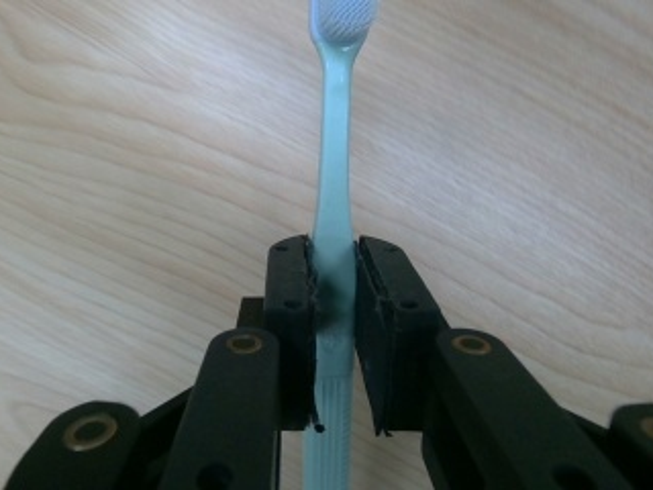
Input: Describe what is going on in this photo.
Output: A black two-fingered gripper is holding a light blue-green toothbrush by its handle, with the brush head pointing away from the gripper. Behind it is a pale surface with a wood-grain pattern.
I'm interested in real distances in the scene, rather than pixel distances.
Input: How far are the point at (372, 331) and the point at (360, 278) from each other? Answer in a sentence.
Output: The distance from the point at (372, 331) to the point at (360, 278) is 1.4 cm.
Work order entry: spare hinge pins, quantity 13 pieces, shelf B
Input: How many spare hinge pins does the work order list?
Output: 13 pieces
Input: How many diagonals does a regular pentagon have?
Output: A regular pentagon has five diagonals.
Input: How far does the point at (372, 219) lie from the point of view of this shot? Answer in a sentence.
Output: The distance from the camera to the point at (372, 219) is 14.7 cm.
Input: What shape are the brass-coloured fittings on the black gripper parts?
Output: Round, like rings
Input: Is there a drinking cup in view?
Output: No, there isn't
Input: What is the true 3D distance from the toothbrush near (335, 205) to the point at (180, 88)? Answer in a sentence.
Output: The 3D distance between the toothbrush near (335, 205) and the point at (180, 88) comes to 8.8 cm.
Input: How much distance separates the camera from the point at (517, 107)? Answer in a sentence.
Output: The estimated depth of the point at (517, 107) from the camera is 14.3 cm.
